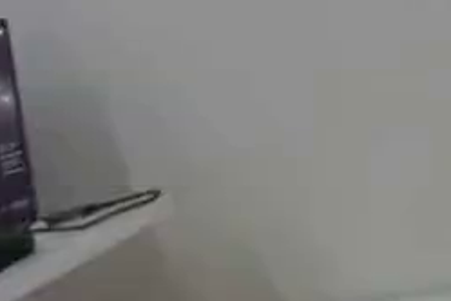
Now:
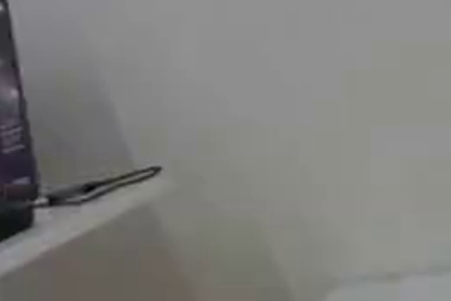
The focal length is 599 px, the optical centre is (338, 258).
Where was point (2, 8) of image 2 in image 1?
[3, 33]
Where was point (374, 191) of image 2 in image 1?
[369, 214]
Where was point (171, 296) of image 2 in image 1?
out of view
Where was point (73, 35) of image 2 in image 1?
[72, 58]
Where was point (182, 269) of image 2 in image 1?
[178, 288]
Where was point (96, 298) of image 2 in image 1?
out of view
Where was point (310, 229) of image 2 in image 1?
[306, 251]
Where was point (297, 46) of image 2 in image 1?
[295, 72]
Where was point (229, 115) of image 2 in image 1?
[226, 138]
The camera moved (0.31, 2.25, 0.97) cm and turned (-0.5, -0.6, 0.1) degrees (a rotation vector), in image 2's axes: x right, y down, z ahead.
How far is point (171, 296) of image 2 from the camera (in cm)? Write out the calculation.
Match in image 1: out of view, so can't triangulate
Depth by eye: about 92.3 cm
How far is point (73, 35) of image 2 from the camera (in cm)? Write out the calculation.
Match in image 1: (72, 58)
Lens distortion: small
Corrected for the turn = (72, 58) rotated by (0.5, 0.6, -0.1) degrees = (78, 54)
Parallax in y = 54 - 35 = 19 px
Pixels from centre = 54 - 258 = -204 px
Depth = (focal length * move down - pixels from centre * move ahead) / parallax = (599 * 2.25 - (-204) * 0.97) / 19 = (1347.75 - (-197.88)) / 19 = 1545.63 / 19 = 81.3 cm
